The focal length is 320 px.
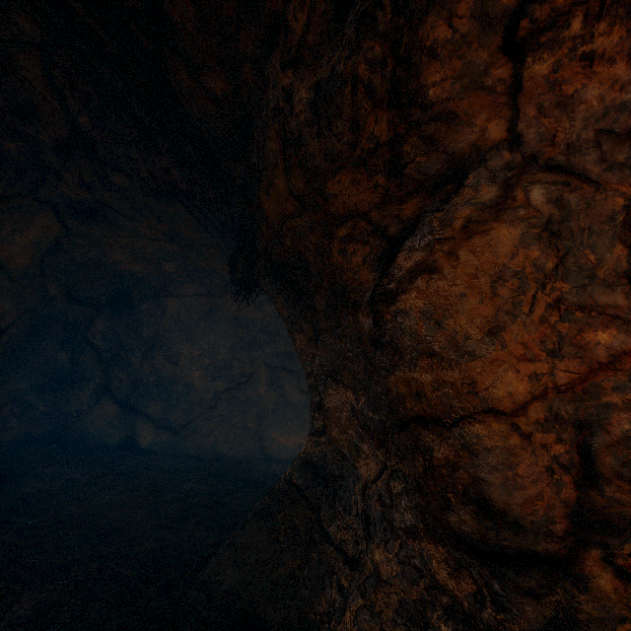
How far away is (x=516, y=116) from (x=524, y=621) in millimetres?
2272

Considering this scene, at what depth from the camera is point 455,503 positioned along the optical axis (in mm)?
1516

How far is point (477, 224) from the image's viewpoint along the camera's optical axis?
5.09 ft

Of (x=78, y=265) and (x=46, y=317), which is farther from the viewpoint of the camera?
(x=46, y=317)

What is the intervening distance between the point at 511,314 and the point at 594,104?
104 cm

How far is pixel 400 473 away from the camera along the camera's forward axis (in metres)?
2.29

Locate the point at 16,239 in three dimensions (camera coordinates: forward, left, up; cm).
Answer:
(518, 491, 125)

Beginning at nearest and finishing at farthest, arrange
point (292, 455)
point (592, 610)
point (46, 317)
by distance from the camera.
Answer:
point (592, 610)
point (46, 317)
point (292, 455)

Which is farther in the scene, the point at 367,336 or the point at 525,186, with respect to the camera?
the point at 367,336

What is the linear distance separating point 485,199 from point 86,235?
6665mm

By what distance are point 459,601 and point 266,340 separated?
8298 mm

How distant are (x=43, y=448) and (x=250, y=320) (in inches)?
211

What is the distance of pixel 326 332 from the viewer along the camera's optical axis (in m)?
3.94

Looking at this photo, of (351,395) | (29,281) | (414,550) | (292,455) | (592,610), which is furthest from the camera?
(292,455)

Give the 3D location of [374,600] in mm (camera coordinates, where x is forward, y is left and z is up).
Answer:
(1940, -361, -1755)

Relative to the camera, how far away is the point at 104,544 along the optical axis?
3617mm

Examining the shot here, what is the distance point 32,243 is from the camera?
5.42 m

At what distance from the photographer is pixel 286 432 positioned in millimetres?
8977

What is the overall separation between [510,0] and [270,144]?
1.73 meters

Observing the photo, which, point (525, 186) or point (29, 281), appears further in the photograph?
point (29, 281)

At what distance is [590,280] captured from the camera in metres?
1.44

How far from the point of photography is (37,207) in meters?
4.96

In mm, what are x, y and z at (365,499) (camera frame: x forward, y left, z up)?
(2650, -418, -1545)
